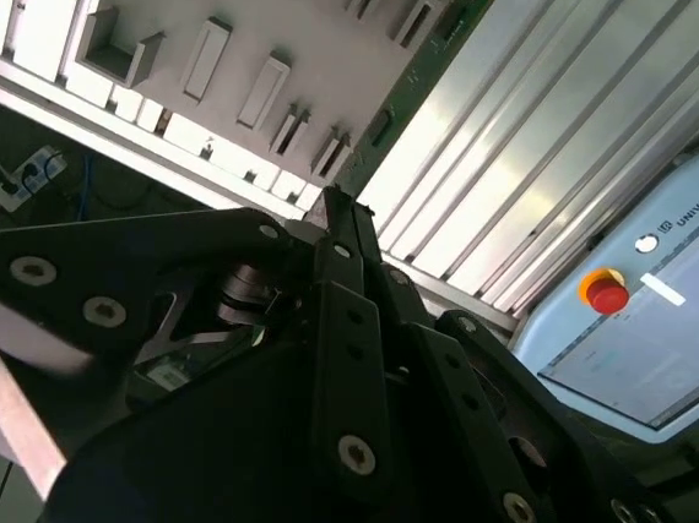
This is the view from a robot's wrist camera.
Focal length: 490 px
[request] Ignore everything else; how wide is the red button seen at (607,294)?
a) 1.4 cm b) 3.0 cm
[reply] b)
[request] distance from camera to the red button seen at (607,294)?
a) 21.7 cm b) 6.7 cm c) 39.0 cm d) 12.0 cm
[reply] c)
